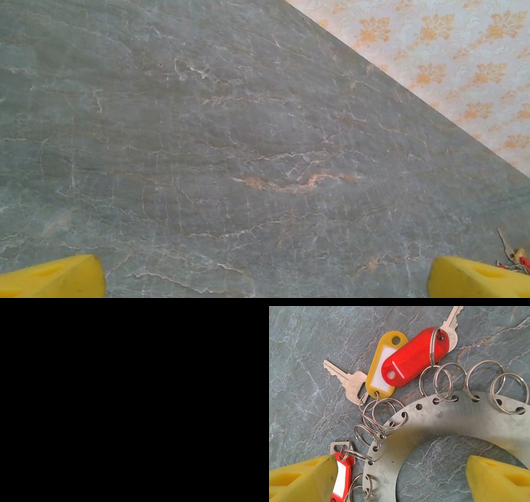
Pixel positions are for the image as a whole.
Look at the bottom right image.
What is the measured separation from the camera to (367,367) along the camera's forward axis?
0.122 m

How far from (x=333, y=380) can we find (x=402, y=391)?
0.203 feet

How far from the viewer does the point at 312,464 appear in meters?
0.078

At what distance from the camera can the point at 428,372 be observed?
0.351 ft

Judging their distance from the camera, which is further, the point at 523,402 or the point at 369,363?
the point at 369,363

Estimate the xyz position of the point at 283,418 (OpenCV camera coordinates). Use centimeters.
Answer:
(-11.5, 1.5, 15.4)

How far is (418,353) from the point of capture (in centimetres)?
10.1

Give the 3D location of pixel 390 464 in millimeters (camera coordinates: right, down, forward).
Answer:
(-8, 45, 116)

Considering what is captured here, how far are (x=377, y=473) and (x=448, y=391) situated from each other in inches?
3.11

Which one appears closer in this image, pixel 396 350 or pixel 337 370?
pixel 396 350

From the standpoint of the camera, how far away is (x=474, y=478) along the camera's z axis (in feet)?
0.272

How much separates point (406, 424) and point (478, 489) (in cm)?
5.5

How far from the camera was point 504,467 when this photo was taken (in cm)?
7.4

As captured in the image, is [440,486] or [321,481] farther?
[440,486]

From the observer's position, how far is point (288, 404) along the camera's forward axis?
0.497ft

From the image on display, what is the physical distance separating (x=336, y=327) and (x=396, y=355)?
0.065 meters

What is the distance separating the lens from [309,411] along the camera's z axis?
0.468 feet
